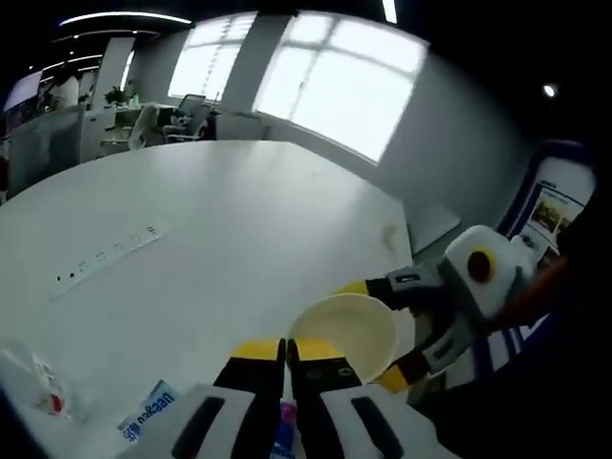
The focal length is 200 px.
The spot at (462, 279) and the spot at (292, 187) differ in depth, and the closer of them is the spot at (462, 279).
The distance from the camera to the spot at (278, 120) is two hundred thirteen centimetres.
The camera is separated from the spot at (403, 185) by one hundred eighty-six centimetres.
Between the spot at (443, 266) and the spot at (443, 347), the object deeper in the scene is the spot at (443, 266).
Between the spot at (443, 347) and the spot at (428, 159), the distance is two hundred twelve centimetres.
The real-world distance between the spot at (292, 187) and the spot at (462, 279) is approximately sixty-one centimetres.
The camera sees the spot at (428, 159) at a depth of one hundred sixty centimetres.
